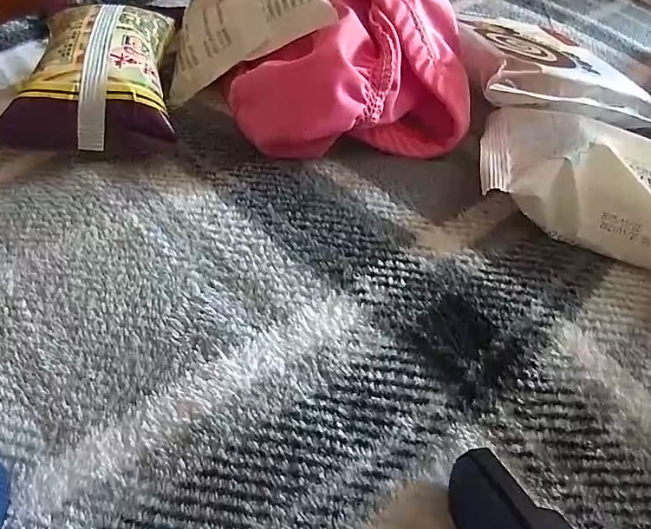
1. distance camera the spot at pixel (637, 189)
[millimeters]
Estimated at 143 mm.
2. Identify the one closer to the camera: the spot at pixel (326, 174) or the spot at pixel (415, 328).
The spot at pixel (415, 328), by the look of it.
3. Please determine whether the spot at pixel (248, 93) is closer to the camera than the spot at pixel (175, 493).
No.
